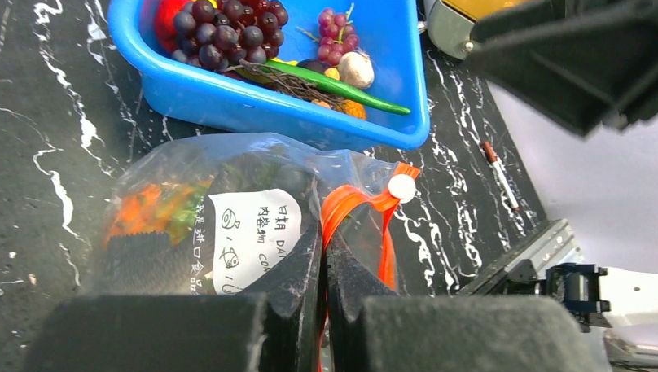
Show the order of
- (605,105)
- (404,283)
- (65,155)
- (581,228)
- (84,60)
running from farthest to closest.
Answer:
(581,228) → (404,283) → (84,60) → (65,155) → (605,105)

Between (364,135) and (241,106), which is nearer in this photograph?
(241,106)

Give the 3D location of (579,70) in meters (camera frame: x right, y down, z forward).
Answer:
(0.132, -0.061, 0.184)

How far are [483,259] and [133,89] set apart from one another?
21.65 inches

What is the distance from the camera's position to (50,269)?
0.28m

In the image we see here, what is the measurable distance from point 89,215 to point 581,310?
57.1 cm

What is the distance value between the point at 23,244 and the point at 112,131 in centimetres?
12.1

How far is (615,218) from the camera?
26.65 inches

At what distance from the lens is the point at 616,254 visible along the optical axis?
27.31 inches

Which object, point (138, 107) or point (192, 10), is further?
point (138, 107)

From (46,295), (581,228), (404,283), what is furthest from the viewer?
(581,228)

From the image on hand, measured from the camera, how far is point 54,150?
0.30 m

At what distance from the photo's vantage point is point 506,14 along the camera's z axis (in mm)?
228

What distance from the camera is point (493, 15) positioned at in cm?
23.2

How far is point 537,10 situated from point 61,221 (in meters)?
0.39

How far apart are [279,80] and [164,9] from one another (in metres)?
0.13

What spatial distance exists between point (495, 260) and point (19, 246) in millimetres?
624

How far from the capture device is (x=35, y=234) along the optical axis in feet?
0.93

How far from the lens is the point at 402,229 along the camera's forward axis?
0.50m

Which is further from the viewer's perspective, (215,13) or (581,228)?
(581,228)

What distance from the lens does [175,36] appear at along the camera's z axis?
1.129 ft

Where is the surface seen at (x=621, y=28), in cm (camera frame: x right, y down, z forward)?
(13.9, -7.5, 16.7)

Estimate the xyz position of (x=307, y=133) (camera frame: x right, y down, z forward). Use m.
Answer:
(-0.022, -0.055, 0.369)
